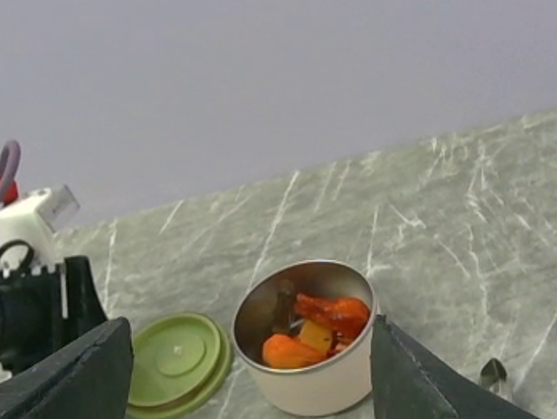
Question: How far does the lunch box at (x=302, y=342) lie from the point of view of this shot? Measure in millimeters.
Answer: 458

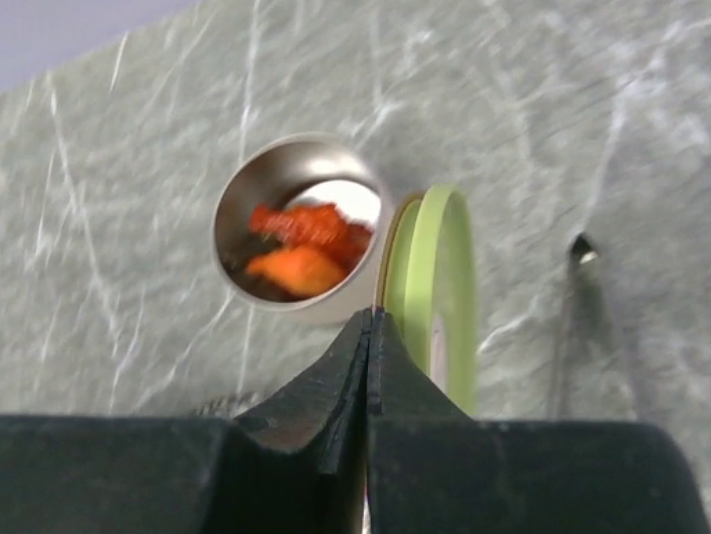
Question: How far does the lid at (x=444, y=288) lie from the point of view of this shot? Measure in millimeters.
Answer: 186

